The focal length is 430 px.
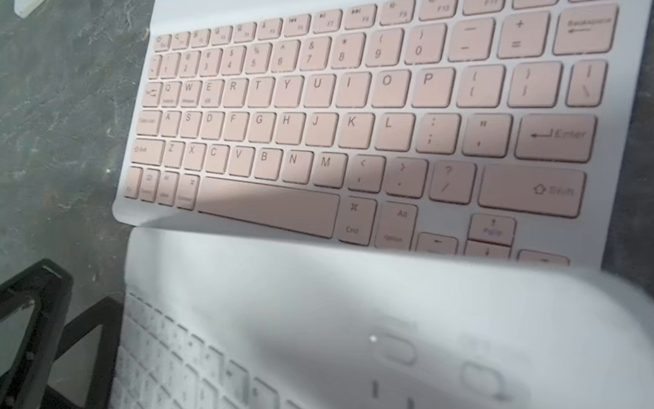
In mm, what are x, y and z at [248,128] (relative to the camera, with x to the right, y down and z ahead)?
(-42, -37, 222)

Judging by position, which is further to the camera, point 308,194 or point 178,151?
point 178,151

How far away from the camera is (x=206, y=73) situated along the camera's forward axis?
0.244 meters

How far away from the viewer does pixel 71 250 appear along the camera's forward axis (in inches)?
11.20

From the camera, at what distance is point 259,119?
220 mm

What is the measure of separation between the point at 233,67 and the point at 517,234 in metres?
0.161

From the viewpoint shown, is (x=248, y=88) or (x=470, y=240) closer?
(x=470, y=240)

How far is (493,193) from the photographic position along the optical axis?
16.4 centimetres

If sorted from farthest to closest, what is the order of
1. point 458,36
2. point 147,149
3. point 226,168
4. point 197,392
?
1. point 147,149
2. point 226,168
3. point 458,36
4. point 197,392

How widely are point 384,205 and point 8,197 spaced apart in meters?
0.347

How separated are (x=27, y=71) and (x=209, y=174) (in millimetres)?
267

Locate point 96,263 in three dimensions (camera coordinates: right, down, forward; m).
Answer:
(-0.158, 0.037, 0.268)

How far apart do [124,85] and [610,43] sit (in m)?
0.269

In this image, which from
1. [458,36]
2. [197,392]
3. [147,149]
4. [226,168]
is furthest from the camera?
[147,149]

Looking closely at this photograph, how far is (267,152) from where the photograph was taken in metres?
0.213

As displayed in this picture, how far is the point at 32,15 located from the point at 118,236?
0.260 metres

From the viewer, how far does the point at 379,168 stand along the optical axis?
185 millimetres

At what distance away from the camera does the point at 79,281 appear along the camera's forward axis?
274mm

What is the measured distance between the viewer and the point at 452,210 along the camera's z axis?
6.70 inches

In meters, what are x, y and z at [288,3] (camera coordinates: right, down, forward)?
(-0.022, -0.096, 0.226)

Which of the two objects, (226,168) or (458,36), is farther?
(226,168)

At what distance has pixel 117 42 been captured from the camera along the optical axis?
30.2cm

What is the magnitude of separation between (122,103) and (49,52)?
0.435ft
